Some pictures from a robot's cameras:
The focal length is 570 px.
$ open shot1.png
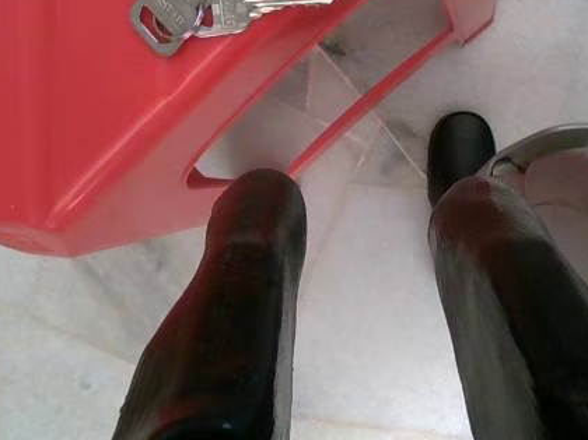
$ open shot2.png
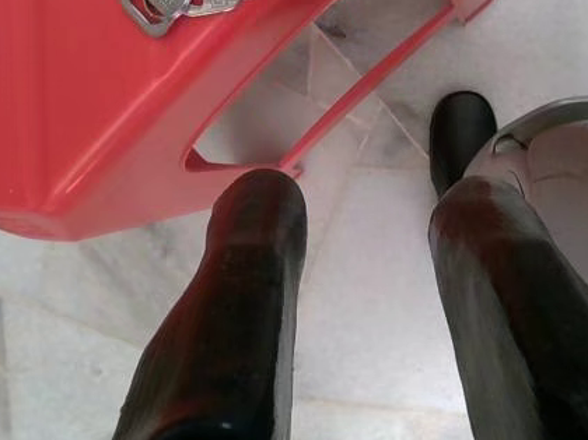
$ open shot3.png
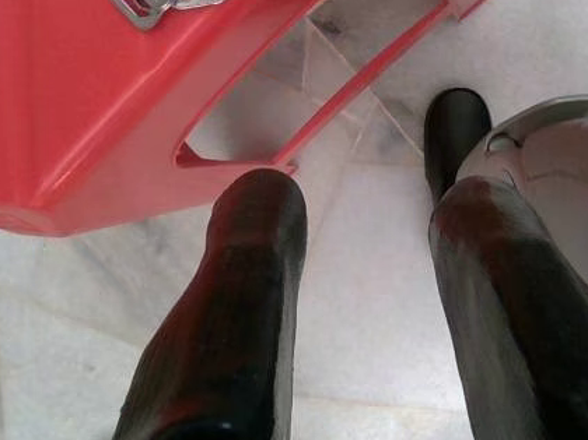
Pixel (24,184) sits 210 mm from the camera.
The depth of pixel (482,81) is 584 mm.
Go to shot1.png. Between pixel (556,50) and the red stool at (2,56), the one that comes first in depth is the red stool at (2,56).
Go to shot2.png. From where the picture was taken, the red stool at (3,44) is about 198 mm away.
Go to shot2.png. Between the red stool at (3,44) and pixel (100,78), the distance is 37 mm.
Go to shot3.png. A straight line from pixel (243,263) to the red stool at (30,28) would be 162 mm long.
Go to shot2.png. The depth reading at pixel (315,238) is 661 mm.
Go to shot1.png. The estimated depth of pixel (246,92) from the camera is 225 mm.
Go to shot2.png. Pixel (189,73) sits 194 mm from the camera.
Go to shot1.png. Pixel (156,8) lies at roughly 178 mm from the camera.
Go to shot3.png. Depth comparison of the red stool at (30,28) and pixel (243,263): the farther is the red stool at (30,28).
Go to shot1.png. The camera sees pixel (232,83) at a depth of 205 mm.
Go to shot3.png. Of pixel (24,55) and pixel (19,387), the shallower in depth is pixel (24,55).
